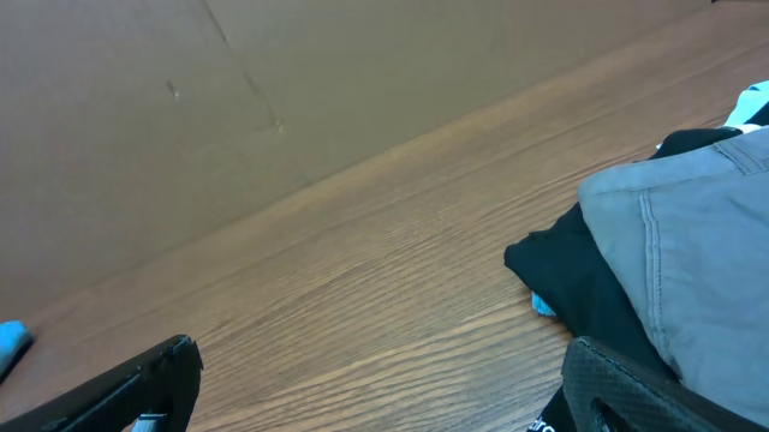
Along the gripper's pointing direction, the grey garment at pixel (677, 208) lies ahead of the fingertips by 0.168 metres.
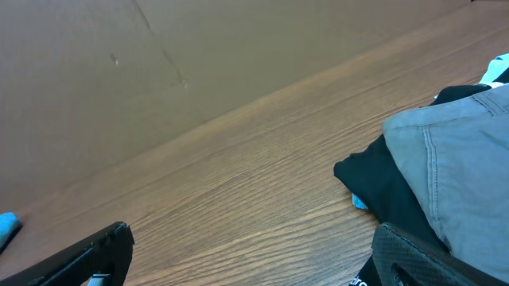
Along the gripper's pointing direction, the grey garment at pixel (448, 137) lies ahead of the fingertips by 0.168 metres.
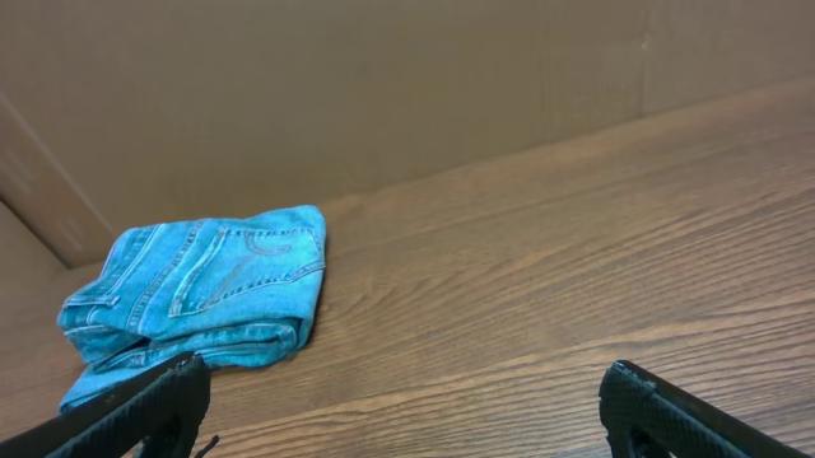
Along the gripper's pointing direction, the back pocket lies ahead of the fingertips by 0.292 metres.
